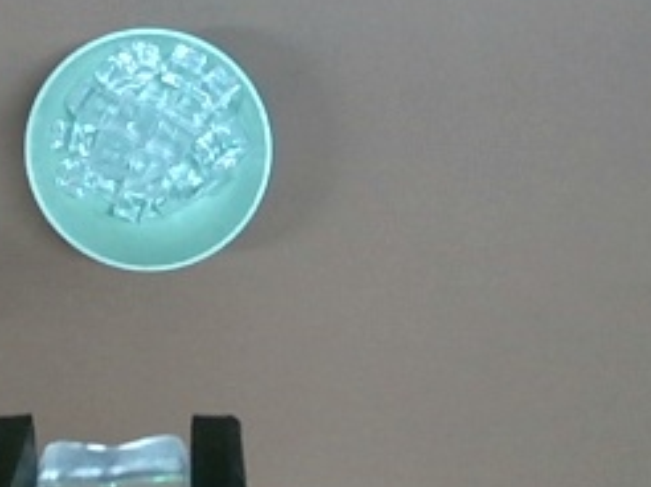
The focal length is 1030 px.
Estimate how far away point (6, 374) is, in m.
0.63
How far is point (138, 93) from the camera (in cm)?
57.8
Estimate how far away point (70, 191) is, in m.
0.58
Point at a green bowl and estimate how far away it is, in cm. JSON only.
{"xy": [168, 242], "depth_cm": 58.1}
